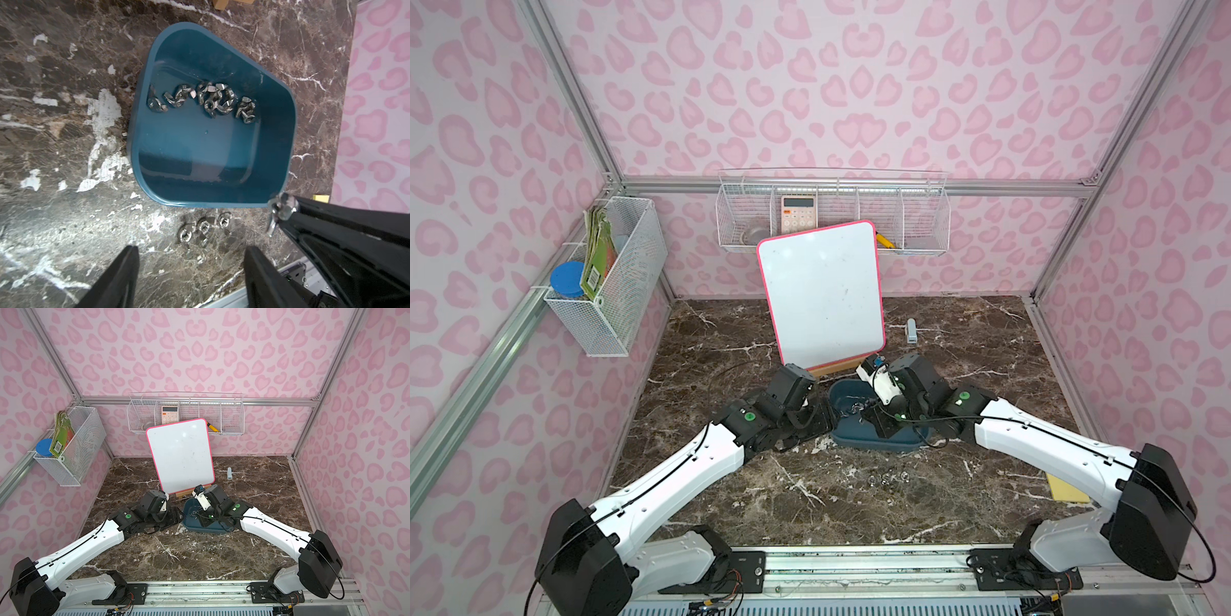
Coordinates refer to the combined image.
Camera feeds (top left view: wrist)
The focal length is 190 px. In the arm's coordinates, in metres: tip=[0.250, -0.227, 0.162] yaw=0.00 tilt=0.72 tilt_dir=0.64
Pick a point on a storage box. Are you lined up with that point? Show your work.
Storage box: at (190, 158)
Where the gripper would land, going straight down: (116, 189)
Gap right in the picture ≈ 0.096 m
Gap up in the picture ≈ 0.028 m
Picture right, in the arm's axes = (cos(yaw), sin(yaw)) = (cos(0.00), sin(0.00)) = (1.000, 0.000)
Picture up, in the arm's axes = (-sin(yaw), cos(yaw)) = (0.000, 1.000)
Move = gap right * picture right + gap up * picture up = 0.096 * (1.000, 0.000) + 0.028 * (0.000, 1.000) = (0.096, 0.028) m
New position = tip + move = (0.250, -0.227) + (0.096, 0.028) = (0.346, -0.199) m
Length of the move = sqrt(0.096^2 + 0.028^2) = 0.100 m
Lined up (within 0.02 m)? 0.100 >= 0.02, so no
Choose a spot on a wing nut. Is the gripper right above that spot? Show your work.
Wing nut: at (280, 210)
Where the gripper would land, going straight down: (116, 189)
Gap right in the picture ≈ 0.062 m
Gap up in the picture ≈ 0.012 m (measured parallel to the ground, though from here the point appears below the landing spot)
Picture right, in the arm's axes = (cos(yaw), sin(yaw)) = (cos(0.00), sin(0.00)) = (1.000, 0.000)
Picture up, in the arm's axes = (-sin(yaw), cos(yaw)) = (0.000, 1.000)
Move = gap right * picture right + gap up * picture up = 0.062 * (1.000, 0.000) + 0.012 * (0.000, 1.000) = (0.062, 0.012) m
New position = tip + move = (0.250, -0.227) + (0.062, 0.012) = (0.312, -0.215) m
Length of the move = sqrt(0.062^2 + 0.012^2) = 0.063 m
Lined up (within 0.02 m)? 0.063 >= 0.02, so no
